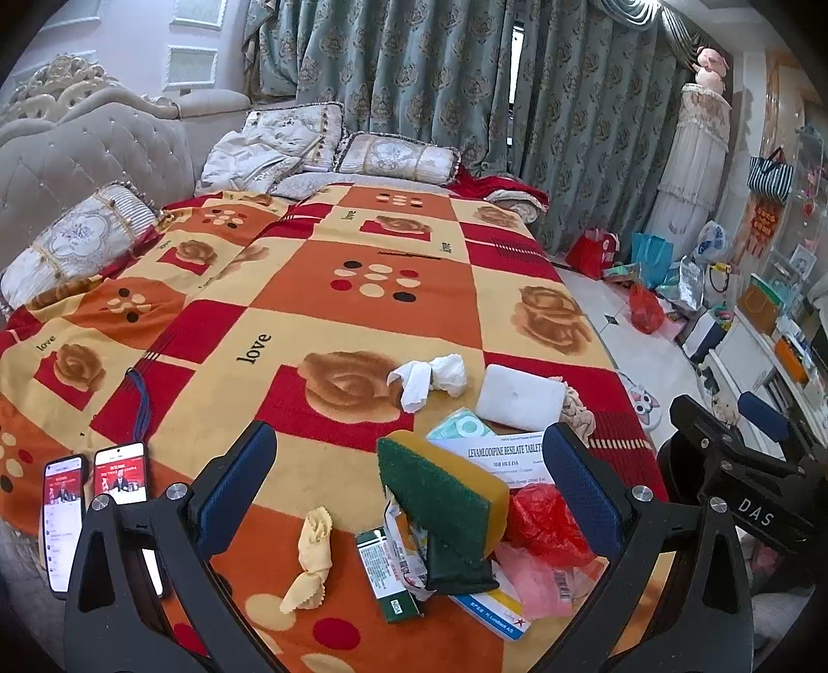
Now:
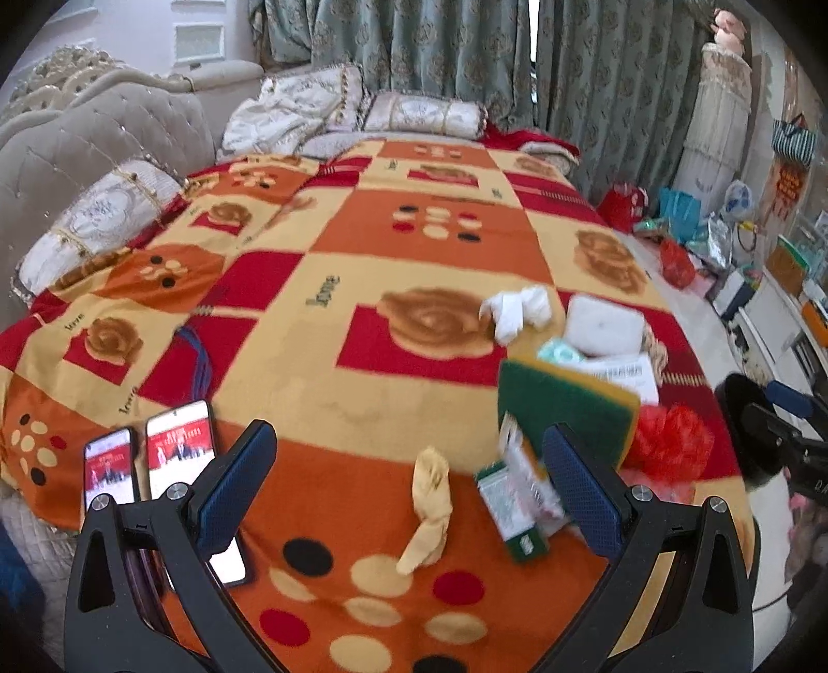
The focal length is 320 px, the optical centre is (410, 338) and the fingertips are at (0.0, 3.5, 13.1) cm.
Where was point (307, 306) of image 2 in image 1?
[238, 361]
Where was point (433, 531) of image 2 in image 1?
[310, 581]
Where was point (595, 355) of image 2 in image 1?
[508, 425]
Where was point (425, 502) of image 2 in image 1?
[306, 556]
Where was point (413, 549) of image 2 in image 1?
[292, 594]
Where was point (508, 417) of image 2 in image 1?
[388, 489]
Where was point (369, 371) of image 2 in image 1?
[281, 429]
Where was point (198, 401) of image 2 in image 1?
[137, 441]
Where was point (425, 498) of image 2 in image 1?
[306, 551]
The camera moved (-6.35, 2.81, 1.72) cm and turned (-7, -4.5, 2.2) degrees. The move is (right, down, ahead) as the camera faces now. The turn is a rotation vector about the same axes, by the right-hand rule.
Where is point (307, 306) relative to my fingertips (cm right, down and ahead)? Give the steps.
In image 1: (238, 361)
Lens distortion: too large to triangulate
Depth by eye ≈ 33.9 cm
Right of the camera ≈ -11.3 cm
Down from the camera ≈ -3.6 cm
From the fingertips = (right, down, depth) − fingertips = (-11.3, -3.6, 33.9) − (0.0, 3.5, 13.1) = (-11.3, -7.1, 20.8) cm
If I closed now, would that point be between the fingertips? no
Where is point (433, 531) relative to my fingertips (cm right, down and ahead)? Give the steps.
In image 1: (310, 581)
Lens distortion: too large to triangulate
Depth by eye ≈ 17.5 cm
Right of the camera ≈ 1.5 cm
Down from the camera ≈ 12.1 cm
From the fingertips = (right, down, depth) − fingertips = (1.5, 12.1, 17.5) − (0.0, 3.5, 13.1) = (1.5, 8.6, 4.4) cm
If I closed now, would that point be between the fingertips? no
